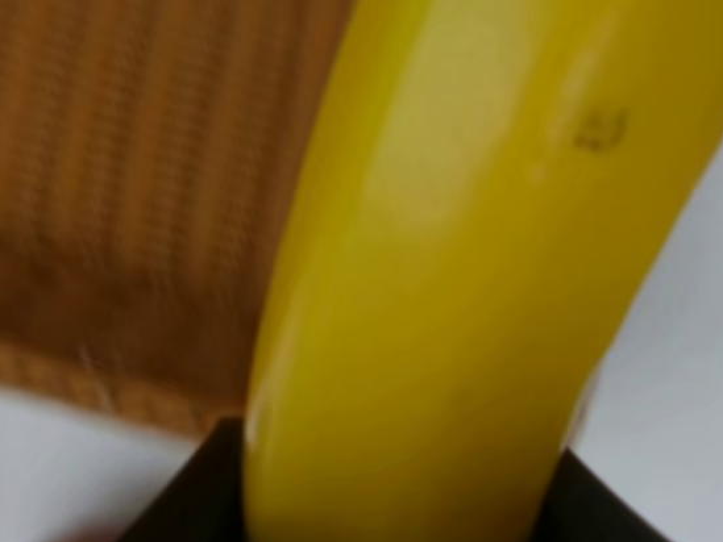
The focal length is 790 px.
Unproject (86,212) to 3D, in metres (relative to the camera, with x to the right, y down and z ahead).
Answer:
(-0.099, -0.021, 0.285)

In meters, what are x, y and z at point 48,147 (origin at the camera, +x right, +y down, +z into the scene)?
(-0.112, -0.044, 0.285)

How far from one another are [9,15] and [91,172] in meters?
0.064

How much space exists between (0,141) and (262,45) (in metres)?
0.100

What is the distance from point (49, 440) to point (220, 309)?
0.259 feet

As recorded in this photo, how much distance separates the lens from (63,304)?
0.860ft

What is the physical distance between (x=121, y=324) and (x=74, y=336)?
17 mm

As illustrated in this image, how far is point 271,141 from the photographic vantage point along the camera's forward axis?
289mm

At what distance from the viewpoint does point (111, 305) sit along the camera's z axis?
0.886 ft

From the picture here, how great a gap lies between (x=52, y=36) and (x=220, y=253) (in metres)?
0.099

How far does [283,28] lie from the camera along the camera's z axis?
29.0cm

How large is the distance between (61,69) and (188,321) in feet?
0.339

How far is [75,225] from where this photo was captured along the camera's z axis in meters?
0.285

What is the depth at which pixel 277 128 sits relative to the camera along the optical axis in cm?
29.0

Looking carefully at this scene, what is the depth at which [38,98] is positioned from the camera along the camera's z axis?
0.938 ft

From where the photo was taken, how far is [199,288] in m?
0.287

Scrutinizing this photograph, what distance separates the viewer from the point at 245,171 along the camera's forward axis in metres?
0.289

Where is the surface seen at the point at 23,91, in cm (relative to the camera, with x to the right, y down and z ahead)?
(-12.2, -6.5, 28.6)
